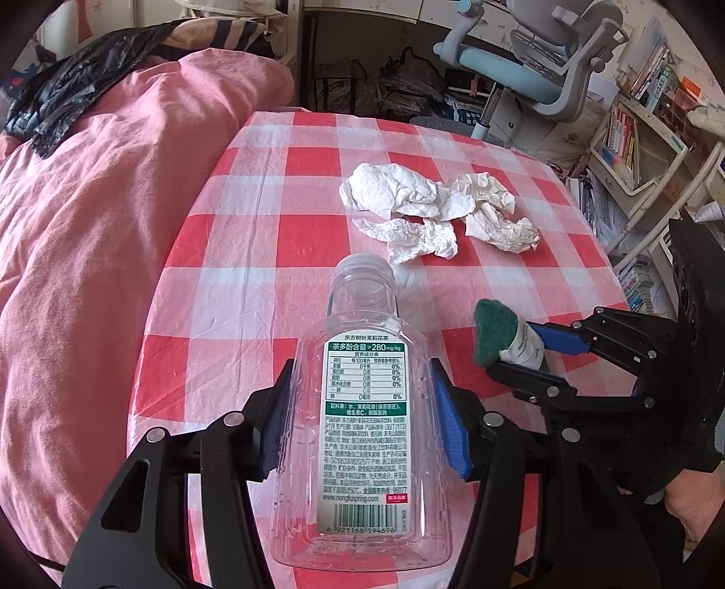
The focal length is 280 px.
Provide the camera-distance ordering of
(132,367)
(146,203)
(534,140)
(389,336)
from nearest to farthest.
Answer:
(389,336) < (132,367) < (146,203) < (534,140)

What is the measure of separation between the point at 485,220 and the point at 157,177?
0.987 feet

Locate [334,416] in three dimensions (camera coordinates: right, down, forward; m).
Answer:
(-0.009, 0.040, 0.086)

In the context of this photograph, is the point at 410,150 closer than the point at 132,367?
No

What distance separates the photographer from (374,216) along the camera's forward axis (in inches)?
9.45

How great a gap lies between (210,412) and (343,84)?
1.38 metres

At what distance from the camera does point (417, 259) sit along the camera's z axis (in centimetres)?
22.2

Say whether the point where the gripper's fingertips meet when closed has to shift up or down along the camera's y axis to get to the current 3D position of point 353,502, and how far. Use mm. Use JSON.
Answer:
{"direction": "down", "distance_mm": 27}

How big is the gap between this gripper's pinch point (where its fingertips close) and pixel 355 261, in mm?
64

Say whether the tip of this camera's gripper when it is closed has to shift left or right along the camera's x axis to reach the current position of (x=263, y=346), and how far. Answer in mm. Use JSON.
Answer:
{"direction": "left", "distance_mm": 61}

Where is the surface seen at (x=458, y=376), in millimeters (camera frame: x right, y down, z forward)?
(66, 55, 175)

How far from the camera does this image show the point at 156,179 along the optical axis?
190 mm

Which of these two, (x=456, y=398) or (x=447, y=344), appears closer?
(x=456, y=398)

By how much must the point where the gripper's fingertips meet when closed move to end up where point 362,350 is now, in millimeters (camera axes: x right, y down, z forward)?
(1, -14, -28)

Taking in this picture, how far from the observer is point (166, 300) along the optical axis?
0.540 feet

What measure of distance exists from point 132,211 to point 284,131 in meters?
0.20

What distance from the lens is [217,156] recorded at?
0.26 meters

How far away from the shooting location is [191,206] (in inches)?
8.60

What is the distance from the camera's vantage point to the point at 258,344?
0.17 m

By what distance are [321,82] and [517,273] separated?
128.1 cm

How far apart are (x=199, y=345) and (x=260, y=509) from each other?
108 millimetres

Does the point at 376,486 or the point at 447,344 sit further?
the point at 447,344

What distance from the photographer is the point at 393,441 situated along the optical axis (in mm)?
81

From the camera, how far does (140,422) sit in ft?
0.39

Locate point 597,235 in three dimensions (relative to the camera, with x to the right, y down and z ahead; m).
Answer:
(0.811, -0.204, 0.684)

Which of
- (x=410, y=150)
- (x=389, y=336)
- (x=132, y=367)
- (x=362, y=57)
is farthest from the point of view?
(x=362, y=57)
